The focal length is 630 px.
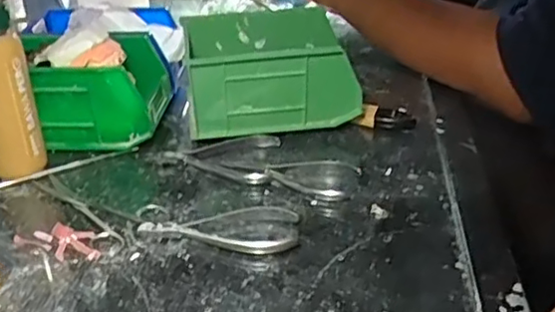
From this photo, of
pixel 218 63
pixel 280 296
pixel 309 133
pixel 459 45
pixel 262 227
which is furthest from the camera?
pixel 459 45

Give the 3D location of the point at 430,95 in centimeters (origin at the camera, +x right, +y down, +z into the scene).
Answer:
(17.2, -6.8, 72.0)

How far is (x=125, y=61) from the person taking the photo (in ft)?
2.014

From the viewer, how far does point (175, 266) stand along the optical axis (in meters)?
0.460

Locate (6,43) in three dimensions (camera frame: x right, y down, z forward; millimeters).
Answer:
(-228, -95, 520)

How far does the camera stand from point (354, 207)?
52.1cm

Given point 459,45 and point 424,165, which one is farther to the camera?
point 459,45

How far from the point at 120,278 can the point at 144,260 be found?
24 mm

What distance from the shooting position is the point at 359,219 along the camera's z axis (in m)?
0.505

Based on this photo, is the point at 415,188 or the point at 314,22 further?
the point at 314,22

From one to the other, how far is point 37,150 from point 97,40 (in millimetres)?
116

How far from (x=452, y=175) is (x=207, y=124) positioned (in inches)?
9.11

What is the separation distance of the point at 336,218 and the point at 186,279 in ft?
0.439

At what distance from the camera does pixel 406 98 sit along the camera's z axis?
2.363ft

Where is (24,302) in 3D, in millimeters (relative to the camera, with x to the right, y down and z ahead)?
(-174, 101, 426)

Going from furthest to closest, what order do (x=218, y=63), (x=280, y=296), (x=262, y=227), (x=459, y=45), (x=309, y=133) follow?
(x=459, y=45) > (x=309, y=133) > (x=218, y=63) > (x=262, y=227) > (x=280, y=296)

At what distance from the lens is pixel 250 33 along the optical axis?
0.655 m

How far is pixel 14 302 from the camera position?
42.7 centimetres

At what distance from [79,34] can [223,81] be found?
0.145 meters

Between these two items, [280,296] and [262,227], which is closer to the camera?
[280,296]

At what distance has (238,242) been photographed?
1.553ft

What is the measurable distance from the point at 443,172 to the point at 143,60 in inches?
12.47

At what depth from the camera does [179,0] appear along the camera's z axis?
110.7 cm
